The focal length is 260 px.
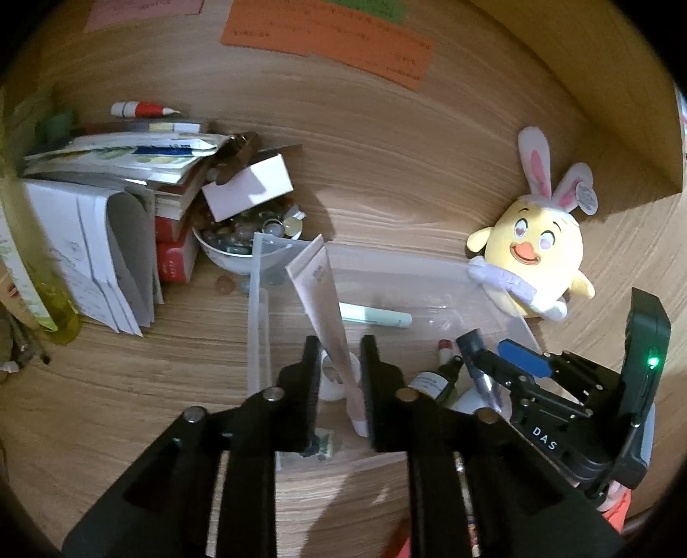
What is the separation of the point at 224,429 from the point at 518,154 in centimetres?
43.8

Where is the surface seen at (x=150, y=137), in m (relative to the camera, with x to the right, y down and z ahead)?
(-0.136, -0.099, 0.130)

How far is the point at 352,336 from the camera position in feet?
0.798

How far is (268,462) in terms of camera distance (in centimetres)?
5.0

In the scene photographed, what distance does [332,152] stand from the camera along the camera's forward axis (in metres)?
0.264

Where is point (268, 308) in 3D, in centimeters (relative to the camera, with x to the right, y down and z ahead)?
(-6.8, 2.9, 23.2)

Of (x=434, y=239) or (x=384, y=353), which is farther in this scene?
(x=434, y=239)

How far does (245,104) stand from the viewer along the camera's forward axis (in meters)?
0.204

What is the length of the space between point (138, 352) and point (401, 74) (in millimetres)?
359

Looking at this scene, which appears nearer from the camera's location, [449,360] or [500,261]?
[449,360]

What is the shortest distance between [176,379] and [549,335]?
0.519 m

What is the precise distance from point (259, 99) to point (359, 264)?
0.189 meters

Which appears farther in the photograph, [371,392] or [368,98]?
[368,98]

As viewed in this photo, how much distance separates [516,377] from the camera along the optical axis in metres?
0.154

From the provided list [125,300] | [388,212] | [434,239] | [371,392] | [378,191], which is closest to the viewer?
[371,392]

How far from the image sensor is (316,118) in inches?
9.16

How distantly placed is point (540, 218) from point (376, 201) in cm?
22.8

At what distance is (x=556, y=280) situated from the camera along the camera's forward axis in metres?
0.268

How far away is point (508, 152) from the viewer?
0.292m

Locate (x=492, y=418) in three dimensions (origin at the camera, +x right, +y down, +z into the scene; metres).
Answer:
(0.044, 0.042, 0.061)

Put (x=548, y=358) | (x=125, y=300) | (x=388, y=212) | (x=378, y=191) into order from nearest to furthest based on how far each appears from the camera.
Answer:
(x=125, y=300) < (x=548, y=358) < (x=378, y=191) < (x=388, y=212)

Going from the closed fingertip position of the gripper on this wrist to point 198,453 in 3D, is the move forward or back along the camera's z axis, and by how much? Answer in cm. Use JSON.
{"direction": "back", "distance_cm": 8.0}

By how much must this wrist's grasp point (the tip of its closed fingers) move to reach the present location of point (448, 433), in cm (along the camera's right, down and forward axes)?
(3.1, 1.1, -6.7)

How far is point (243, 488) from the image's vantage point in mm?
41

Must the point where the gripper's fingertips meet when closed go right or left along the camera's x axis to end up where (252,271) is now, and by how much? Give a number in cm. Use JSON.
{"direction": "left", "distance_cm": 5.8}

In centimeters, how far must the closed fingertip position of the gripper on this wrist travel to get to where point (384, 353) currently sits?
12.4

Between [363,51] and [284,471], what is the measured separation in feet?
1.187
